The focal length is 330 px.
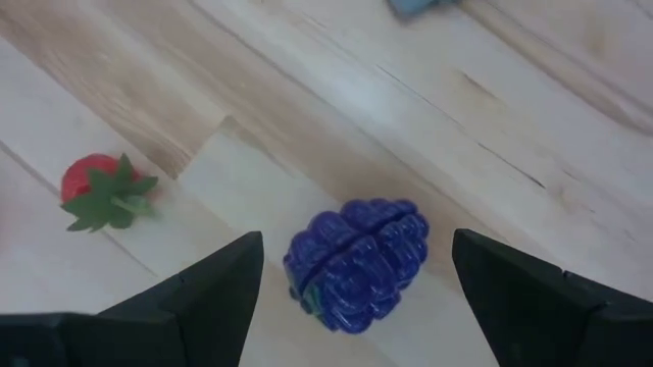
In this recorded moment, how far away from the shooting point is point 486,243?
0.299 ft

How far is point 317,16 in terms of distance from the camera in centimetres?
16.7

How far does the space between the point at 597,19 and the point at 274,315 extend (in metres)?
0.211

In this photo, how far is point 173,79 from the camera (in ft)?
0.563

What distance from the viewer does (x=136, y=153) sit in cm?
17.1

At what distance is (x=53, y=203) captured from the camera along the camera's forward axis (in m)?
0.174

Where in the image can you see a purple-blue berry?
(357,263)

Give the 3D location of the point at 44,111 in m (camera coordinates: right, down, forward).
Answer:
(-0.152, -0.040, 0.176)

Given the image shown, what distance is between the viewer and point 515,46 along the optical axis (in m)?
0.160

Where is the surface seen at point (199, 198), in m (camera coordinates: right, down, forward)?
(-0.065, 0.007, 0.168)

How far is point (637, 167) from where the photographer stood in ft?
0.505

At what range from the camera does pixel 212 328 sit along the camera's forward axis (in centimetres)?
7.0

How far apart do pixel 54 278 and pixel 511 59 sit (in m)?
0.257

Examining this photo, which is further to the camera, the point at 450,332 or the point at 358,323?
the point at 450,332

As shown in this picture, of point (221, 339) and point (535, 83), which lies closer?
point (221, 339)

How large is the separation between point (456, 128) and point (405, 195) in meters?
0.041

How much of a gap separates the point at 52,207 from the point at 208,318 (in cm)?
16.1
